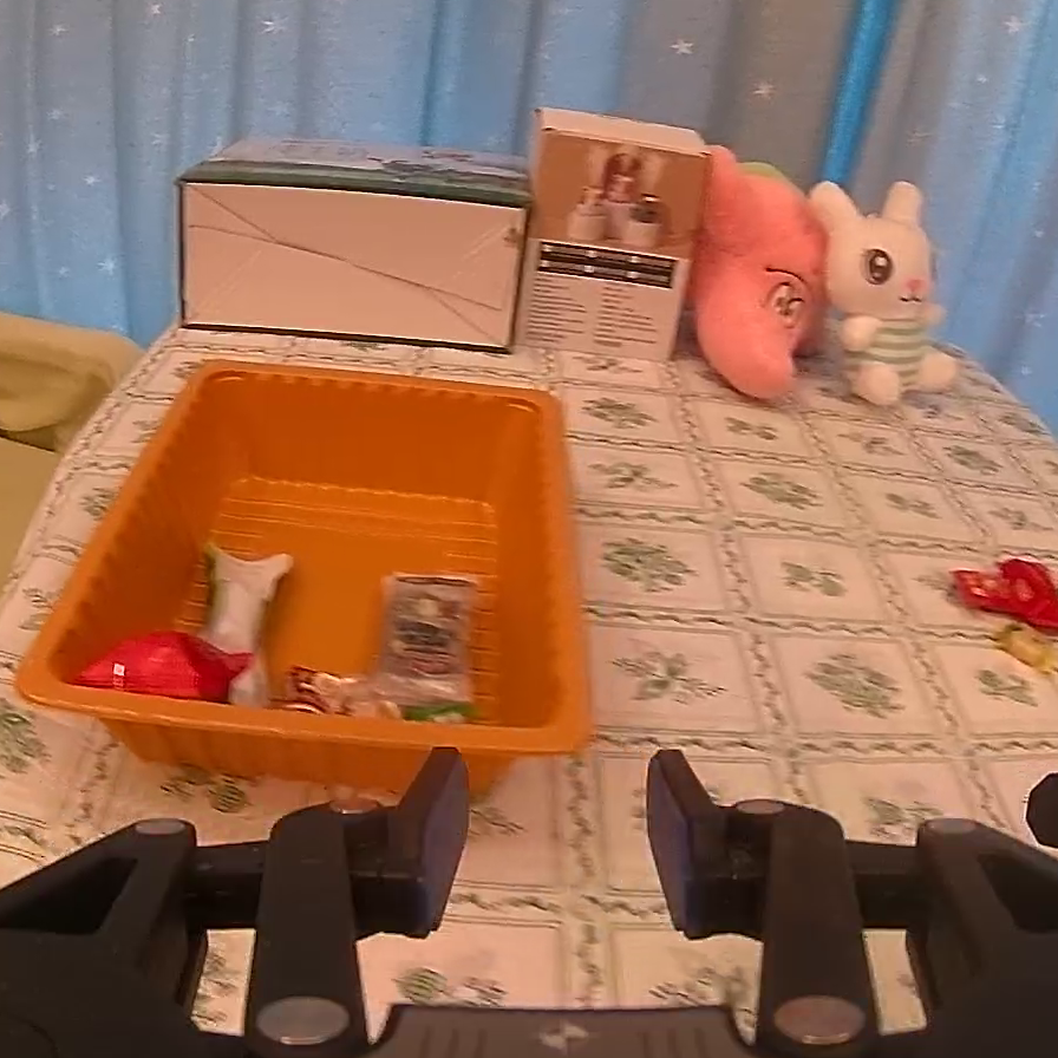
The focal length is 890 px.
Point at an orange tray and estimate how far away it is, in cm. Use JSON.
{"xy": [371, 476], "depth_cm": 51.1}
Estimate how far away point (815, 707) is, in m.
0.42
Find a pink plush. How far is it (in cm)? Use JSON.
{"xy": [758, 279], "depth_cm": 69.6}
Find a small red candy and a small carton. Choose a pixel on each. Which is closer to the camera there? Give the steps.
Small red candy: at (187, 667), depth: about 29.7 cm
Small carton: at (614, 183), depth: about 63.8 cm
Compare the depths: 29.7 < 63.8
Closer to the camera: small red candy
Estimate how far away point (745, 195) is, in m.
0.67
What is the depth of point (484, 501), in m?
0.52
